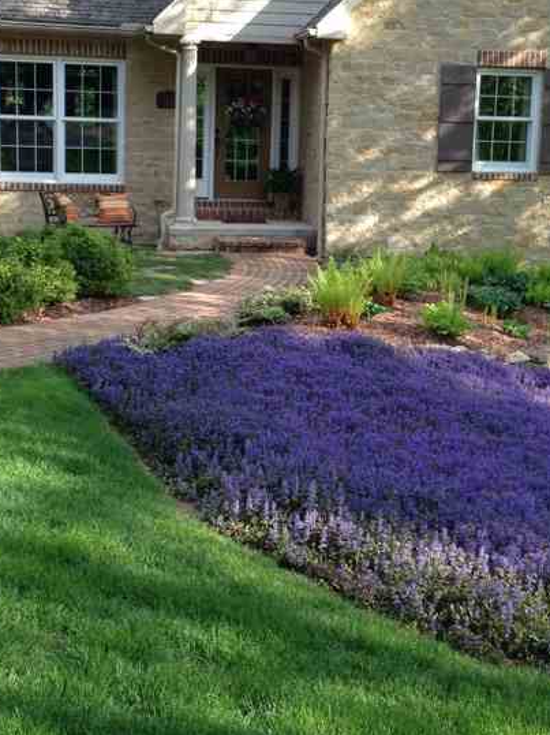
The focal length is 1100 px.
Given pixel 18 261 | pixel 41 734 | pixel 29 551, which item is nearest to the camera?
pixel 41 734

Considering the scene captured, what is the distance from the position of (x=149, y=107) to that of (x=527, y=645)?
1393 centimetres

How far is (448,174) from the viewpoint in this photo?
15.6m

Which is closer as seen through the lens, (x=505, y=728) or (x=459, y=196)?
(x=505, y=728)

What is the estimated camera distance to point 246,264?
15.3 metres

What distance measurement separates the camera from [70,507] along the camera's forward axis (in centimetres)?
623

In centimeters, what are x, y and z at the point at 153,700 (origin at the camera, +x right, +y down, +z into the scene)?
(-46, 125, 426)

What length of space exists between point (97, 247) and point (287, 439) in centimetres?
557

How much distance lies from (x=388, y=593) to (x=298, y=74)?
46.4ft

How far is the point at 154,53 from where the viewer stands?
57.4ft

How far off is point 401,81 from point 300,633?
1163cm

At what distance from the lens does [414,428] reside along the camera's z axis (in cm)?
823

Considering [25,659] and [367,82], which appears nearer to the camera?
[25,659]

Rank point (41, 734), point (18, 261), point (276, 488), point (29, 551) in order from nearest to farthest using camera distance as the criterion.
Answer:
point (41, 734)
point (29, 551)
point (276, 488)
point (18, 261)

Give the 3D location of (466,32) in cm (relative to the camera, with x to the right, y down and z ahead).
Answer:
(270, -474, 1527)

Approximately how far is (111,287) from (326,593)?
7454 millimetres

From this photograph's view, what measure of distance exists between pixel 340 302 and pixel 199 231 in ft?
19.7

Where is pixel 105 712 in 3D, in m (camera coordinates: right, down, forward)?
(-0.62, 1.26, 4.13)

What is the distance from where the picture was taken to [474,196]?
623 inches

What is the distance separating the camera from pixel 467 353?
418 inches

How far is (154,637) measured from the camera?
476cm

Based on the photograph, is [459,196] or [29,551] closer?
[29,551]

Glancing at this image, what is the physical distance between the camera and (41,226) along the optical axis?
17.3 metres
